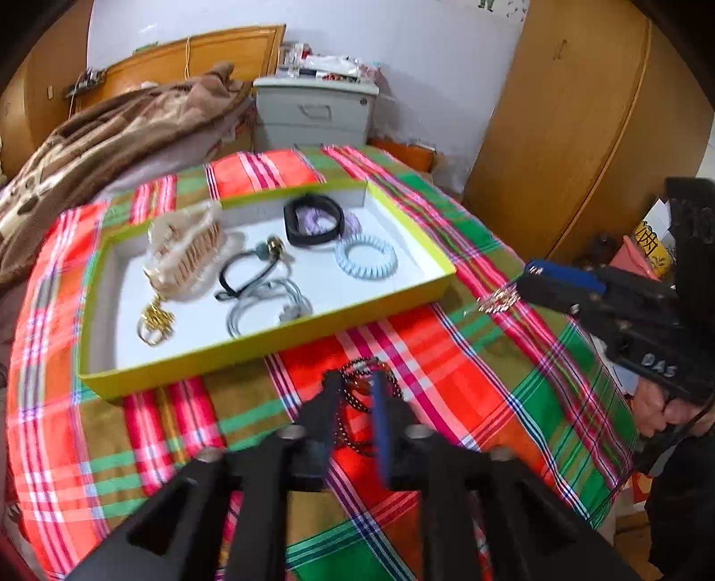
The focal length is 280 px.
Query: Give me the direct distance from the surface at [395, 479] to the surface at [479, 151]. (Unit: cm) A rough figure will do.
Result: 153
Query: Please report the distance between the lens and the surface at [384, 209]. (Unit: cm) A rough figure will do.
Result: 27
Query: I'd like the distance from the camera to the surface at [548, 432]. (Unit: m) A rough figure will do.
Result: 0.16
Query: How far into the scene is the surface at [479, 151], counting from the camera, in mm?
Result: 1159
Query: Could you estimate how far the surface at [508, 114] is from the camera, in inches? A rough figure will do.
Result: 34
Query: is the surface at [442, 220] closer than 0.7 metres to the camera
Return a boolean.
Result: true
